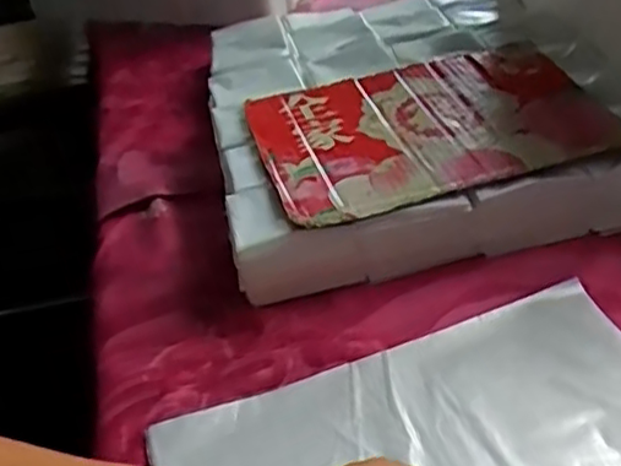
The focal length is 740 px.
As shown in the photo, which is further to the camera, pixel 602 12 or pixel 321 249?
pixel 602 12

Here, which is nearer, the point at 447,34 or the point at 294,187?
the point at 294,187

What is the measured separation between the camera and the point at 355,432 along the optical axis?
43.6 cm

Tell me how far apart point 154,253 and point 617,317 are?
33.7 centimetres

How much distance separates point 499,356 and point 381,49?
1.023ft

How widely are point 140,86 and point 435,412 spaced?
509mm

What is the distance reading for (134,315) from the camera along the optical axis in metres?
0.545

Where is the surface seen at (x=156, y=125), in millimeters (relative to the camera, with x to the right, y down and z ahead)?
(-151, -105, 729)

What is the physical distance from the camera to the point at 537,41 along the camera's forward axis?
649mm

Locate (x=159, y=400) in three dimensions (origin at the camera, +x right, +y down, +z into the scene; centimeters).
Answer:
(-9.7, 10.8, 48.0)

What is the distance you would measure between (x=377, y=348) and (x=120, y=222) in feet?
0.862

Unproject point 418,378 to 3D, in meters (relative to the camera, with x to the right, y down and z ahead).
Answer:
(0.068, 0.092, 0.464)

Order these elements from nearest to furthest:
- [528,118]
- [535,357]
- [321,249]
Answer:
[535,357], [321,249], [528,118]

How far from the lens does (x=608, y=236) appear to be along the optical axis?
55.0 centimetres

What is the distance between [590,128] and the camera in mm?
561

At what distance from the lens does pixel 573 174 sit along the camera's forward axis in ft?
1.683

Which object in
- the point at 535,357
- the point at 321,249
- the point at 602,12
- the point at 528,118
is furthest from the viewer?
the point at 602,12

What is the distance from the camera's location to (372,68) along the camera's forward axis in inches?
25.54

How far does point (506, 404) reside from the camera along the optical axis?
17.16 inches

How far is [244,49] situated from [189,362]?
1.003ft

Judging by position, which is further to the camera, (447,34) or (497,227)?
(447,34)

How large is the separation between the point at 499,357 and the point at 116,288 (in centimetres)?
28.5

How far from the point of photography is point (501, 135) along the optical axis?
0.568 meters
